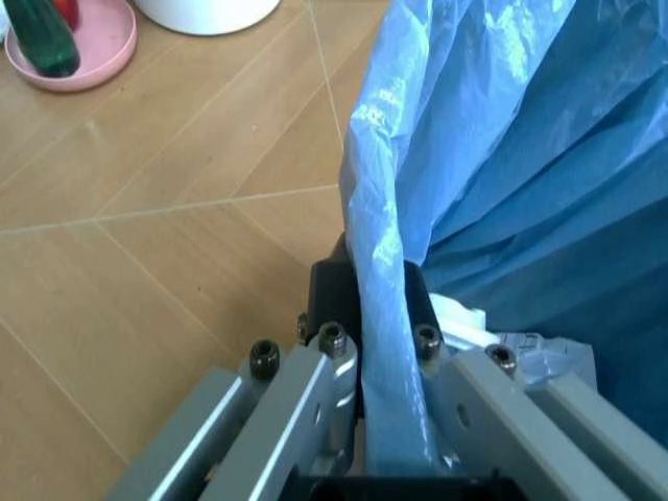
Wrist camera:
(1) In this picture, how far from the camera is the spot at pixel (105, 230)?
Solution: 49.4 cm
(2) What's the depth to the spot at pixel (80, 91)?
Solution: 59.2 cm
(3) From the camera, how far is the spot at pixel (208, 232)?
Solution: 51.2 cm
(4) How far back from the lens is the spot at pixel (54, 311)?
Solution: 44.0 cm
(5) If I'm looking through this camera, how far away is the spot at pixel (252, 37)?
Solution: 70.3 cm
(6) Report the depth value at the spot at pixel (169, 111).
Solution: 59.9 cm
